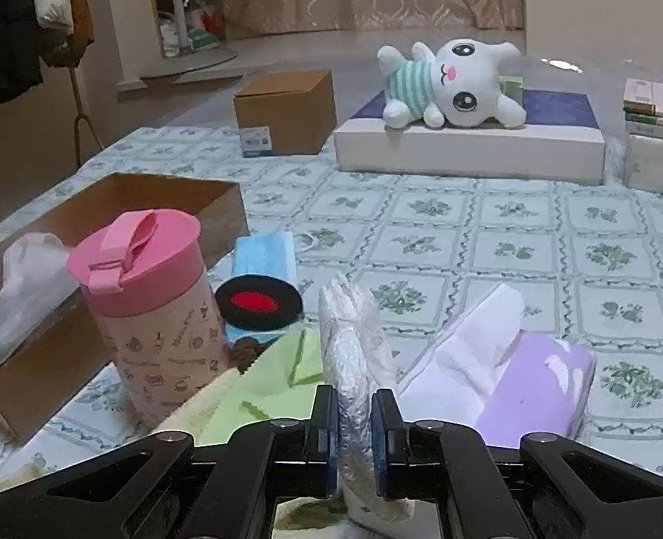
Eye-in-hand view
What is the depth value of the point at (66, 414)? -> 36.8 cm
How far into the scene is the point at (198, 273), counting from the camera? -> 32.0 cm
Estimate, in the real 3D scene, the distance from the point at (29, 448) to the point at (149, 140). -> 71.8 cm
What's the z-distance of the point at (366, 10) from the camera? -> 208.3 cm
Checking: how far is the point at (548, 30) from the point at (66, 414)? -> 145.4 cm
Depth to the point at (548, 30), please. -> 126.5 cm
